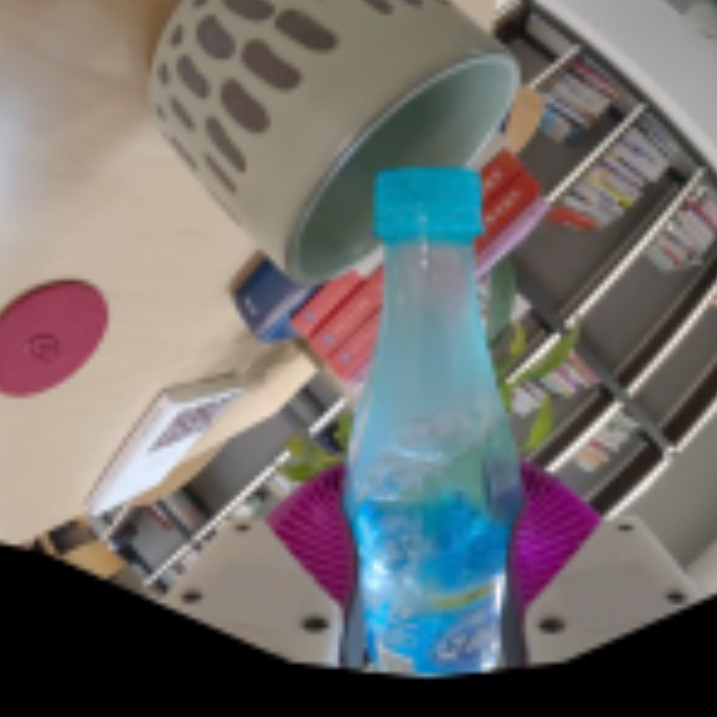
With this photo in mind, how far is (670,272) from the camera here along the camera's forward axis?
1.682m

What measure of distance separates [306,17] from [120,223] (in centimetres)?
13.6

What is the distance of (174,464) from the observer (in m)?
0.554

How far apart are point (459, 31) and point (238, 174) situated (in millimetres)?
62

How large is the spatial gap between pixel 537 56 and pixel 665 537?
9.434 feet

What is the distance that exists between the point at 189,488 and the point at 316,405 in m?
1.127

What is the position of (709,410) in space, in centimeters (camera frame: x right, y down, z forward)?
(159.6, 32.3, 149.8)

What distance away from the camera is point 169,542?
260.2 centimetres

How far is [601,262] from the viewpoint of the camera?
1773mm

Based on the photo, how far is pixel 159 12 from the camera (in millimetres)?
90

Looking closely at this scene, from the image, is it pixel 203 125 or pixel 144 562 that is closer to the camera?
pixel 203 125

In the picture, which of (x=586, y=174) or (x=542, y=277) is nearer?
(x=586, y=174)

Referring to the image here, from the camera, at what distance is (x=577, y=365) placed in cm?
165.6

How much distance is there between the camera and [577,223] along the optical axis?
1638 millimetres

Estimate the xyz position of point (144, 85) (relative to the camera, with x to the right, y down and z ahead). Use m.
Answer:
(-0.081, -0.089, 0.114)

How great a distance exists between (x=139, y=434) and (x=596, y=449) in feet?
6.226

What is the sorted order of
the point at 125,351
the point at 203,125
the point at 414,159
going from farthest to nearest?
the point at 125,351 → the point at 414,159 → the point at 203,125

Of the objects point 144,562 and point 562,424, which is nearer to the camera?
point 562,424

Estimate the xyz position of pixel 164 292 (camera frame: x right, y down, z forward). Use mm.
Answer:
(-123, -36, 247)

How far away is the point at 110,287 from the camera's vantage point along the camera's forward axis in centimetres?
19.8

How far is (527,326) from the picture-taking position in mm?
1853

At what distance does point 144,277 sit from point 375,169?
5.68 inches

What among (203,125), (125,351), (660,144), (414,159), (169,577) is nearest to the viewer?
(203,125)
